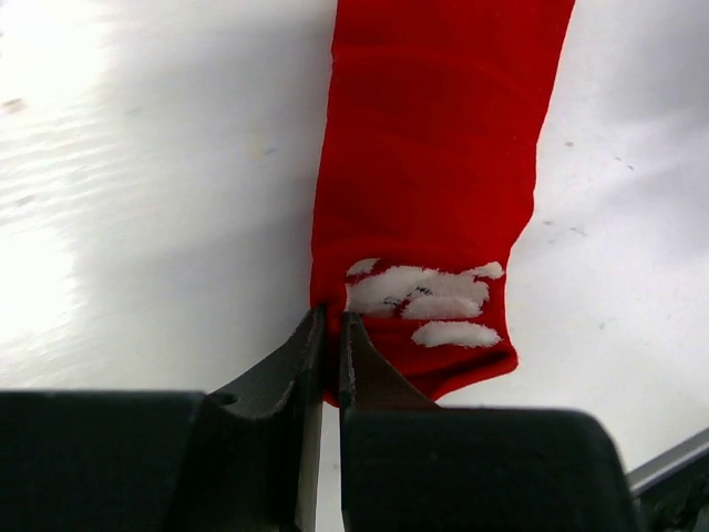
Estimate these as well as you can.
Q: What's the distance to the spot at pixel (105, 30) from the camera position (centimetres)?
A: The depth is 10.2 centimetres.
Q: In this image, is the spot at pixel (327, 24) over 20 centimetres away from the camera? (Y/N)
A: N.
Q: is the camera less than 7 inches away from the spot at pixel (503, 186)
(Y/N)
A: Y.
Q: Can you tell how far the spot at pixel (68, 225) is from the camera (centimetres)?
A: Estimated at 11.4 centimetres.
